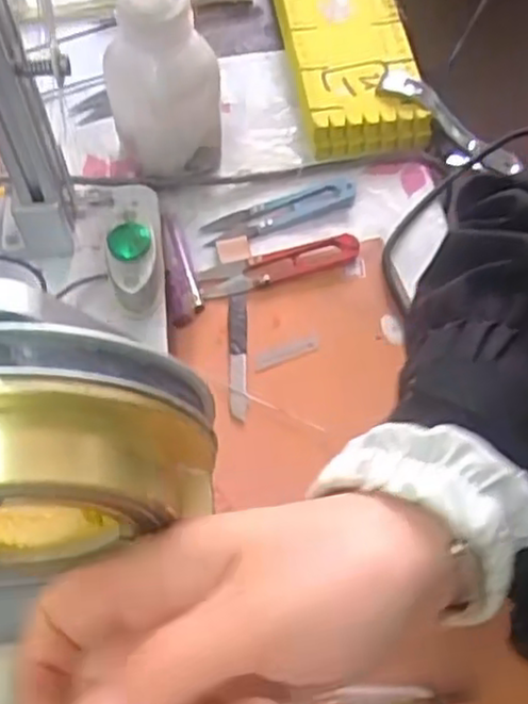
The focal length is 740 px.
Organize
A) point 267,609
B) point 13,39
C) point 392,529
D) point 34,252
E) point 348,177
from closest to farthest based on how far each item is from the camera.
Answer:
point 267,609
point 392,529
point 13,39
point 34,252
point 348,177

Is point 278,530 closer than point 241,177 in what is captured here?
Yes

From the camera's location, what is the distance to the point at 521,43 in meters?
1.519

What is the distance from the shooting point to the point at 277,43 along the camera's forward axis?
55.1 cm

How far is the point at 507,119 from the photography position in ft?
5.614

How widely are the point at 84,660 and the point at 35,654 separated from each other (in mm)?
16

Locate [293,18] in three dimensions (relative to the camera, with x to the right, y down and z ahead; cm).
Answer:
(2.1, -24.1, 53.1)

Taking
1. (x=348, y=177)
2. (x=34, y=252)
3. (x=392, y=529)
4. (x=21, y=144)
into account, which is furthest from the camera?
(x=348, y=177)

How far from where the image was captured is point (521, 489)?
241 mm

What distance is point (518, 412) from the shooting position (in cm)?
26.1

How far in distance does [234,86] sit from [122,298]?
8.44 inches

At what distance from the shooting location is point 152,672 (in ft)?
0.662

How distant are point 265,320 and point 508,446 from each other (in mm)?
210

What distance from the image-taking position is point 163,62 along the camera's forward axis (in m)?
0.404

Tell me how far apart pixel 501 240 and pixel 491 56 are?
138.3 cm

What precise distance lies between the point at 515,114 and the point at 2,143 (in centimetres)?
158.5

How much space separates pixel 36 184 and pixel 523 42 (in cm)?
141.7

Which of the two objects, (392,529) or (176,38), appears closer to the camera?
(392,529)

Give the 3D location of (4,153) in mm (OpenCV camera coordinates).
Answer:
(-132, -101, 373)

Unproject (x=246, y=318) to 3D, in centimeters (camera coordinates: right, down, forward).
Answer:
(-1.1, -2.0, 43.6)

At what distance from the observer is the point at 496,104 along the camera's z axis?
1665 mm

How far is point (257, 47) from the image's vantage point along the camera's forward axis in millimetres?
552

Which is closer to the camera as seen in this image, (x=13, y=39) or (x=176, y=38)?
(x=13, y=39)
